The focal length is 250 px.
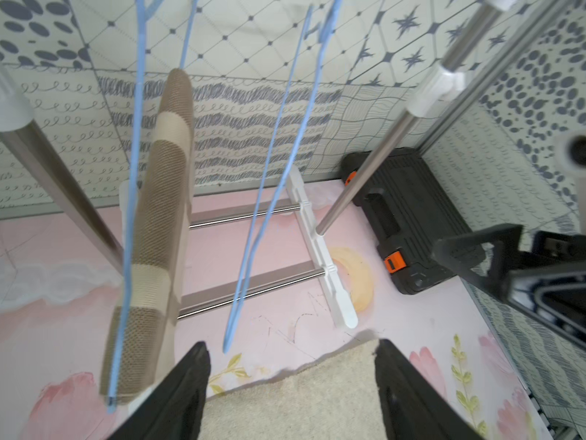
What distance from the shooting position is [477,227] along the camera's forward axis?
69.8cm

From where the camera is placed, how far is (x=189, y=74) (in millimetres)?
373

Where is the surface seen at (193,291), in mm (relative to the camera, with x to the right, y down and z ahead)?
(-193, 130, 481)

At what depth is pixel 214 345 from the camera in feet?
1.469

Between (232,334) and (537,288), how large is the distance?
0.437 meters

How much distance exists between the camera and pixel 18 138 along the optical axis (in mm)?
162

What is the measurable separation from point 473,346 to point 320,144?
59.5 centimetres

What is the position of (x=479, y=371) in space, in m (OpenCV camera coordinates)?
(0.432, 0.328, 0.576)

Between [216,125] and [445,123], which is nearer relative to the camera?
[216,125]

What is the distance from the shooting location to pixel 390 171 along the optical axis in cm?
69.8

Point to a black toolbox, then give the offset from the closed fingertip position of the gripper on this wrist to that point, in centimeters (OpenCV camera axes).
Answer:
[403, 212], offset (28.4, -6.7, 53.7)

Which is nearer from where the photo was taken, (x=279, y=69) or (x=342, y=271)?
(x=279, y=69)

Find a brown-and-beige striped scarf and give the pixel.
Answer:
(160,229)

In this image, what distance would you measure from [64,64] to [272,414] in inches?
22.01

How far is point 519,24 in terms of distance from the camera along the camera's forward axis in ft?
1.696

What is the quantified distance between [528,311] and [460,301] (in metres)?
0.613

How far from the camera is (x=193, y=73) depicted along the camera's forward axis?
1.224 ft

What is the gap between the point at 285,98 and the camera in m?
0.459
